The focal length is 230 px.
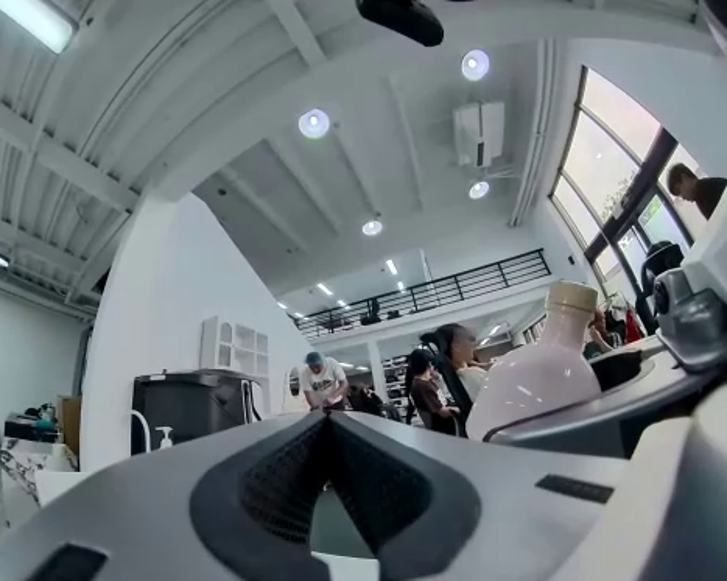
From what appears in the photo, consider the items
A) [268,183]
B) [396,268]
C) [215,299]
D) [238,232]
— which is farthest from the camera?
[396,268]

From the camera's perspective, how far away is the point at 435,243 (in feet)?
23.39

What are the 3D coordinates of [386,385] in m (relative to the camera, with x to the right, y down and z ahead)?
(0.709, 2.702, 6.458)

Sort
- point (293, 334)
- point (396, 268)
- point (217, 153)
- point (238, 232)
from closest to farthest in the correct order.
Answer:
point (217, 153) < point (293, 334) < point (238, 232) < point (396, 268)

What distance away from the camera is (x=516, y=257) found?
624.9cm

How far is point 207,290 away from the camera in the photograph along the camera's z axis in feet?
8.40

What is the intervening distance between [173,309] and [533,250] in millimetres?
8267

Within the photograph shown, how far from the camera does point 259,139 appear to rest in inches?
48.27

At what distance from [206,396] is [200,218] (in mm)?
2768

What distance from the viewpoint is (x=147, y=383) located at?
2.942ft

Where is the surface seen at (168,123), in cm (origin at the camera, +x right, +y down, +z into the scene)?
(-129.4, -119.1, 109.0)

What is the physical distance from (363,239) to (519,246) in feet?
15.56

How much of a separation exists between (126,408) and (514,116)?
23.988 feet

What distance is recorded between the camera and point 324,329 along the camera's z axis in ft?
24.35

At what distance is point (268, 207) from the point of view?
5954 millimetres

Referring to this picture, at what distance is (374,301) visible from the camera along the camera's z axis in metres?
7.46

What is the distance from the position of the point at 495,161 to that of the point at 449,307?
399.4 centimetres

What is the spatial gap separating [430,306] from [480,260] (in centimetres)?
199.5

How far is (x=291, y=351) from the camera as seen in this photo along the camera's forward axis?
415.7 cm

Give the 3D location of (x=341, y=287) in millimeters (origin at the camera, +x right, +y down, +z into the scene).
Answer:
(-766, -112, 8280)

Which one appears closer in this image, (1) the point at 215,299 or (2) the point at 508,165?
(1) the point at 215,299

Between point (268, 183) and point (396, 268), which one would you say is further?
point (396, 268)

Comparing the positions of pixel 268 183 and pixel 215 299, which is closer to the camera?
pixel 215 299
